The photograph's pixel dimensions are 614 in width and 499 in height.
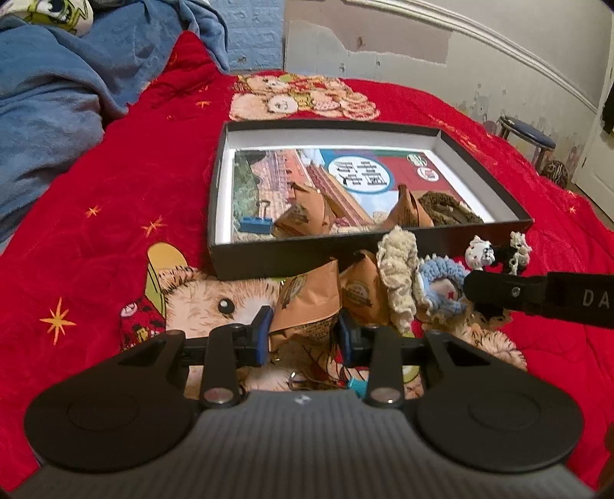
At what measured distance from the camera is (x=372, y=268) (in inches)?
6.92

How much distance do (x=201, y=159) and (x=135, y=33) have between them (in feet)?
1.465

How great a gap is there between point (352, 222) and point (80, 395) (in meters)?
0.247

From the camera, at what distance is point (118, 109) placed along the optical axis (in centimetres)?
40.4

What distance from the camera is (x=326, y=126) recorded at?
36.1 centimetres

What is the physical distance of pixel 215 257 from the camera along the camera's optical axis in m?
0.193

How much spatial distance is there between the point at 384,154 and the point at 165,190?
27.8cm

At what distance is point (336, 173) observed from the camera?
0.322 metres

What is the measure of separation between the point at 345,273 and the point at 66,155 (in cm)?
41.4

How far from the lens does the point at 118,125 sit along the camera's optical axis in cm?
39.7

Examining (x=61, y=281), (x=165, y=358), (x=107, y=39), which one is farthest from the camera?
(x=107, y=39)

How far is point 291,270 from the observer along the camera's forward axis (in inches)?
8.40

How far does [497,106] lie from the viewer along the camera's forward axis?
117.2 centimetres

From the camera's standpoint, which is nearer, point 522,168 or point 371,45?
point 522,168

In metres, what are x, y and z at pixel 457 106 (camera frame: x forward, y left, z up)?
(1.139, -0.756, 0.675)

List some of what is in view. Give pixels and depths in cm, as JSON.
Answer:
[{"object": "blue binder clip", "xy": [255, 223], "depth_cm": 24.0}, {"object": "tan paper packet", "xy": [307, 307], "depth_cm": 13.2}, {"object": "printed book", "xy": [365, 173], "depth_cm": 32.8}, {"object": "brown scrunchie", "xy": [449, 211], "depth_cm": 28.1}]

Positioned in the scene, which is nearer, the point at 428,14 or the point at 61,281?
the point at 61,281

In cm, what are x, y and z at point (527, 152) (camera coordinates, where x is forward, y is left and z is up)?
(140.4, -149.4, 61.1)
